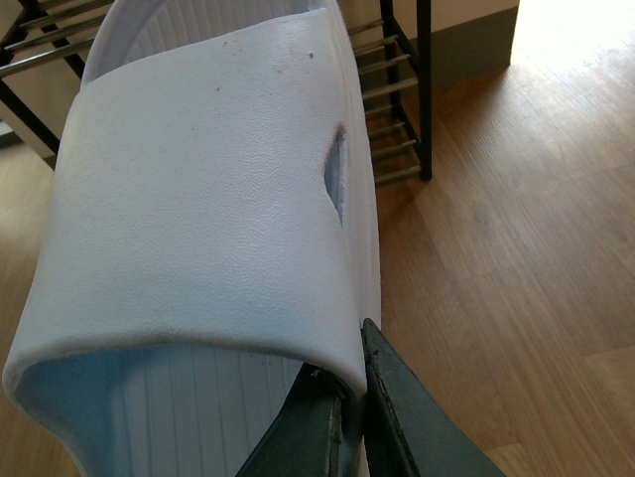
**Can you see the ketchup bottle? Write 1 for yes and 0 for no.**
0

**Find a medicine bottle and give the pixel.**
I don't see any medicine bottle in this image.

**At which pixel can you see the held slipper, and how far away, in cm?**
x=198, y=199, 7.9 cm

